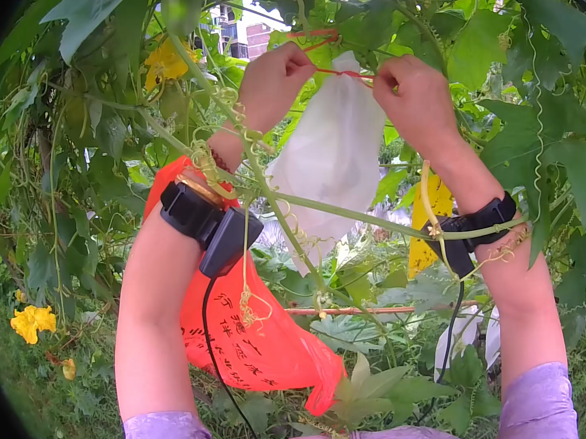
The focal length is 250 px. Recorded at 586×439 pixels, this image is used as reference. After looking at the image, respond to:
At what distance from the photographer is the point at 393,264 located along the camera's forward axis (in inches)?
16.99

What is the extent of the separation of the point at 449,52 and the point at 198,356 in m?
0.630

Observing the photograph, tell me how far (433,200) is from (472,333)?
1.541ft

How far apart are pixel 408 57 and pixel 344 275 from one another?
0.508 metres

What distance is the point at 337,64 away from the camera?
23.2 cm

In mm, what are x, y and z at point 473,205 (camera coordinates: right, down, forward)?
(163, -12, 185)

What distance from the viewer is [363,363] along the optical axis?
1.048ft

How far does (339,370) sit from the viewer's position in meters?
0.281

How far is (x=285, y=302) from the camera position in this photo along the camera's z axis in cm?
68.0

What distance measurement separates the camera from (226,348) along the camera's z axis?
13.97 inches

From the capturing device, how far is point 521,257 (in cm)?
15.4

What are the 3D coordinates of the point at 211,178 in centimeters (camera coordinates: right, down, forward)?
(-5.4, -2.6, 15.8)

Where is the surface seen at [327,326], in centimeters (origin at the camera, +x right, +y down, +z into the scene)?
(12.8, 43.5, 94.4)

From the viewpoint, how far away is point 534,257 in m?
0.141

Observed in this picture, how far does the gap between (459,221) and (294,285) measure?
58.2cm

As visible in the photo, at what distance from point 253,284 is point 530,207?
0.307 m

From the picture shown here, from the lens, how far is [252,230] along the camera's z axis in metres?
0.213
